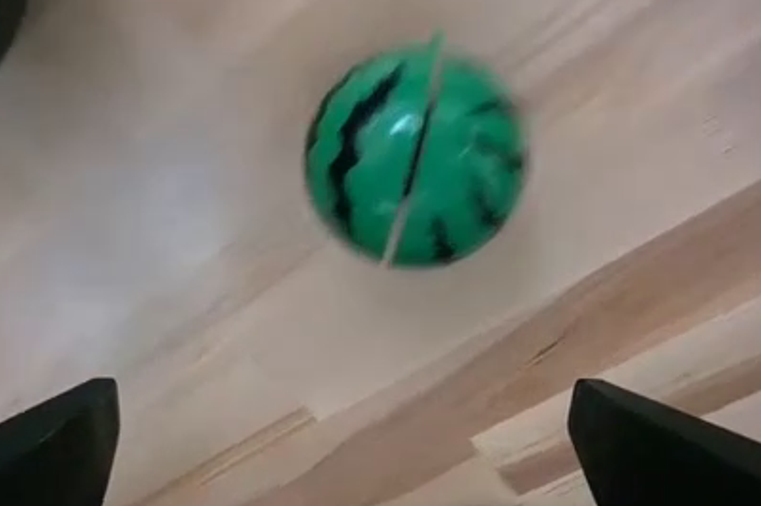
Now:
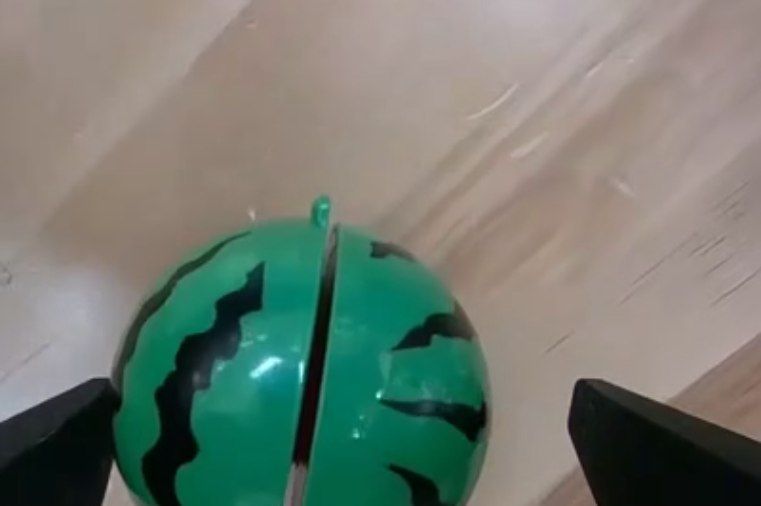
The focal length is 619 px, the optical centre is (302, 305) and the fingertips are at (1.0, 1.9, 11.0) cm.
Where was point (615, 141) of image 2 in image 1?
[652, 29]
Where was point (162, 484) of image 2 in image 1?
[338, 179]
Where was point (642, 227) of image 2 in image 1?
[661, 95]
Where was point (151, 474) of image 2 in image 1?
[333, 173]
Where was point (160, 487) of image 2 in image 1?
[337, 181]
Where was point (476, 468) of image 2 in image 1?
[514, 194]
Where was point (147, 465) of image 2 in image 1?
[331, 168]
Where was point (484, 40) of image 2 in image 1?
out of view
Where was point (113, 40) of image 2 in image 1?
out of view
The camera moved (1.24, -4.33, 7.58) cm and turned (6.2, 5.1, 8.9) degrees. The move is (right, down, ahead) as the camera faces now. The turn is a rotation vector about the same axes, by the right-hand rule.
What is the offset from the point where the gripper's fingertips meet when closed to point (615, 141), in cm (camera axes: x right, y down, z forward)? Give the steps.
Match in image 1: (652, 29)
Lens distortion: small
With the camera's turn undone = (652, 29) rotated by (-6.2, -5.1, -8.9) degrees = (532, 73)
Parallax in x = 532 - 615 = -83 px
Pixels from centre = 532 - 302 = 230 px
Depth = (focal length * move right - pixels from centre * move ahead) / parallax = (619 * 1.24 - 230 * 7.58) / (-83) = (767.56 - 1743.4) / (-83) = -975.84 / (-83) = 11.8 cm
Right of the camera = (x - centre x) * depth / focal length = (615 - 302) * 11.8 / 619 = 6.0 cm
Down from the camera = (y - centre y) * depth / focal length = (141 - 305) * 11.8 / 619 = -3.1 cm
From the fingertips = (right, down, depth) - fingertips = (6.0, -3.1, 11.8) - (1.0, 1.9, 11.0) = (5.0, -5.0, 0.8) cm
Between the fingers? no
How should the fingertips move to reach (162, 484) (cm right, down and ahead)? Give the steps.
Match in image 1: (338, 179)
Lens distortion: small
With the camera's turn undone = (338, 179) rotated by (-6.2, -5.1, -8.9) degrees = (268, 248)
Parallax in y = 248 - 484 = -236 px
Pixels from centre = 248 - 305 = -57 px
Depth = (focal length * move down - pixels from centre * move ahead) / parallax = (619 * (-4.33) - (-57) * 7.58) / (-236) = (-2680.27 - (-432.06)) / (-236) = -2248.21 / (-236) = 9.5 cm
Right of the camera = (x - centre x) * depth / focal length = (162 - 302) * 9.5 / 619 = -2.1 cm
Down from the camera = (y - centre y) * depth / focal length = (484 - 305) * 9.5 / 619 = 2.7 cm
From the fingertips = (right, down, depth) - fingertips = (-2.1, 2.7, 9.5) - (1.0, 1.9, 11.0) = (-3.1, 0.8, -1.5) cm
Between the fingers? maybe
